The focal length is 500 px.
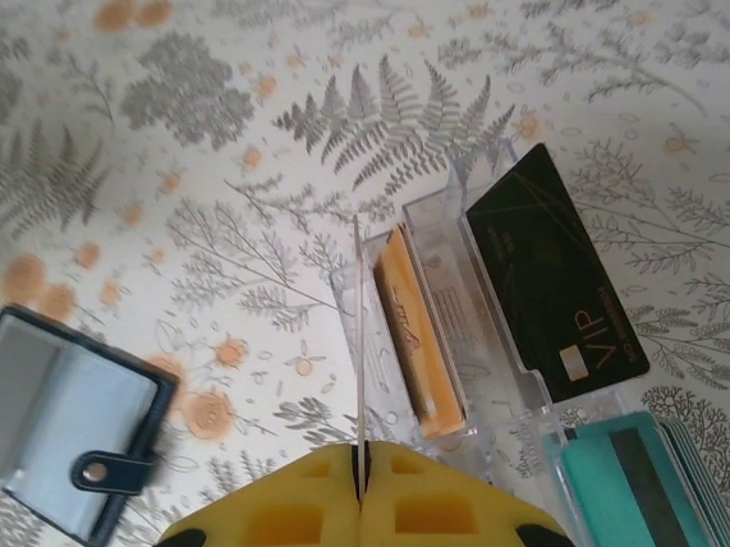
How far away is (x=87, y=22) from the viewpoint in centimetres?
42.5

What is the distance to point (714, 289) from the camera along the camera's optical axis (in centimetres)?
25.2

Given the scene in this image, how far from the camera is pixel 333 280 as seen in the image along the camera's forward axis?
0.299 metres

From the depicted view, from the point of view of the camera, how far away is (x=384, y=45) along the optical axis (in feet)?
1.128

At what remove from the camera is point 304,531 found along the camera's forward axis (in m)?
0.071

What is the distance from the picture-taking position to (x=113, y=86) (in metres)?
0.394

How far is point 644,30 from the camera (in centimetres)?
30.3

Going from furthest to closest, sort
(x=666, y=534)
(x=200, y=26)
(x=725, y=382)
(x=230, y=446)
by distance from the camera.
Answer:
1. (x=200, y=26)
2. (x=230, y=446)
3. (x=725, y=382)
4. (x=666, y=534)

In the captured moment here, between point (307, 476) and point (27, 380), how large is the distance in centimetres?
31.9

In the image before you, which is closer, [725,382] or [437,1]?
[725,382]

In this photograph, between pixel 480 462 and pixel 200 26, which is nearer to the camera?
pixel 480 462

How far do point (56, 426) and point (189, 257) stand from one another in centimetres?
13.2

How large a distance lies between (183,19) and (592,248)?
37.7cm

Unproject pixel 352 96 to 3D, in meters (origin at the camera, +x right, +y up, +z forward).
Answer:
(-0.009, 0.119, 0.337)

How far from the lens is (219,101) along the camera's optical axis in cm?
36.2

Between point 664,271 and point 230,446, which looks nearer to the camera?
point 664,271

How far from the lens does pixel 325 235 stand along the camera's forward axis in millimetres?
310

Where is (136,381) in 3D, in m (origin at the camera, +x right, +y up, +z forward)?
(-0.139, -0.066, 0.298)

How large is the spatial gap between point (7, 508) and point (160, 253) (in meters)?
0.185

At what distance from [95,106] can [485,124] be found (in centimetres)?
30.3

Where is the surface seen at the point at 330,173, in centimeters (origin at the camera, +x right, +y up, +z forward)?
(-2.2, 6.5, 32.3)

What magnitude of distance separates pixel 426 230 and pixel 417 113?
0.082 metres

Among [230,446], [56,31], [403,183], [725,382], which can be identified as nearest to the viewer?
[725,382]
